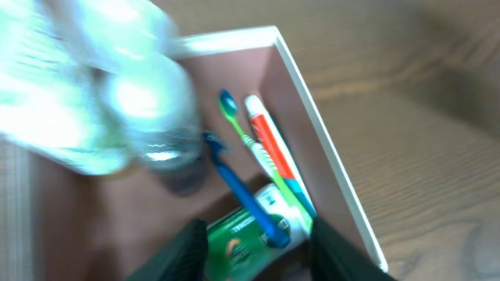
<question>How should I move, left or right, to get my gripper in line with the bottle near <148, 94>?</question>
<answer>left</answer>
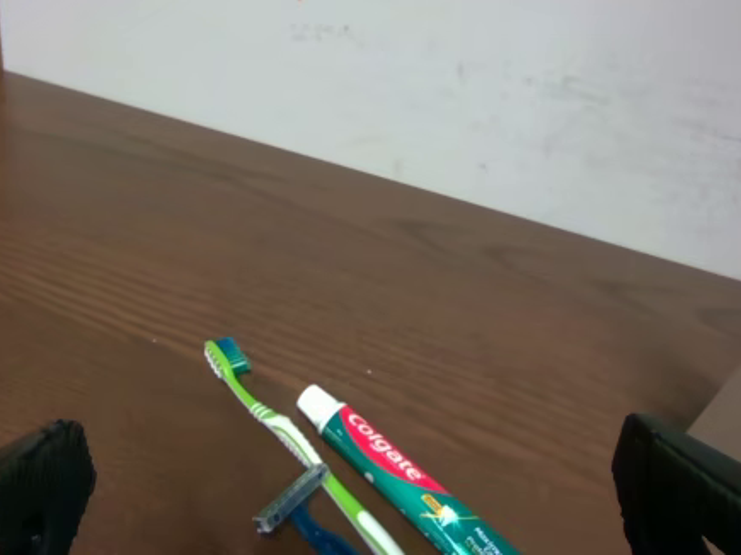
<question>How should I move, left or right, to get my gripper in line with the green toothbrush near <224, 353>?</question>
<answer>left</answer>
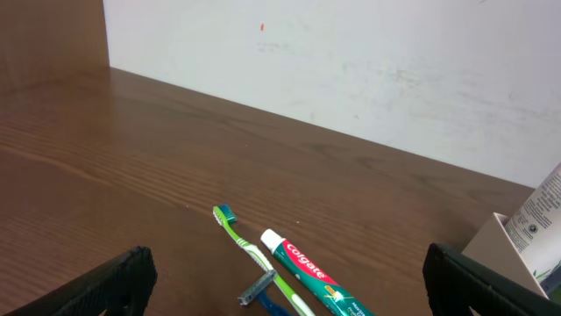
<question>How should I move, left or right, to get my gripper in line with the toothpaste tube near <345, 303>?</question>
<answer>right</answer>
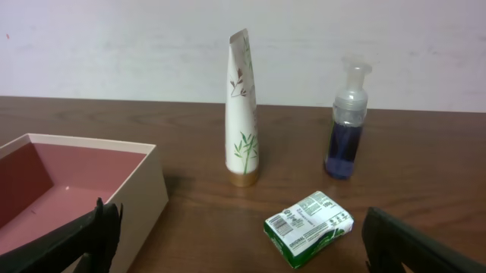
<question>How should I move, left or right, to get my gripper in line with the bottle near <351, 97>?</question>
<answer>right</answer>
